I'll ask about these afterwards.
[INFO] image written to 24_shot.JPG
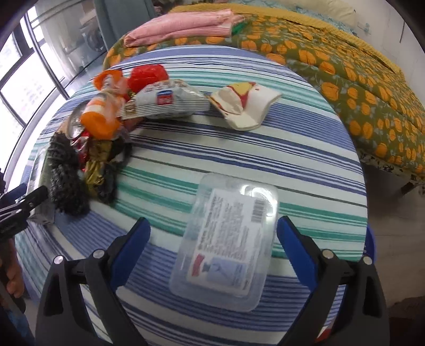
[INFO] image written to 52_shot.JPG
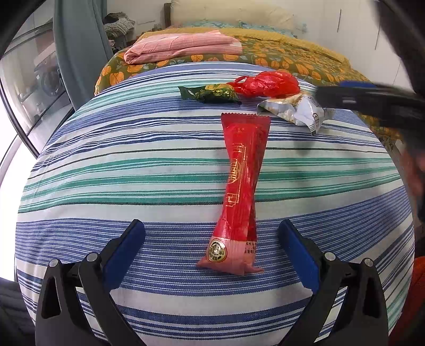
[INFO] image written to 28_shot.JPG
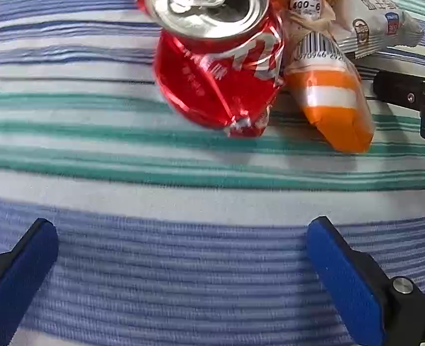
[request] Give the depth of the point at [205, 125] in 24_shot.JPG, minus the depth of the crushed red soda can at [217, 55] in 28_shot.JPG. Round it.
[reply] 3 in
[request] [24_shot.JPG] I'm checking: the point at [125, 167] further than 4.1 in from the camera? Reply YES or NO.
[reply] YES
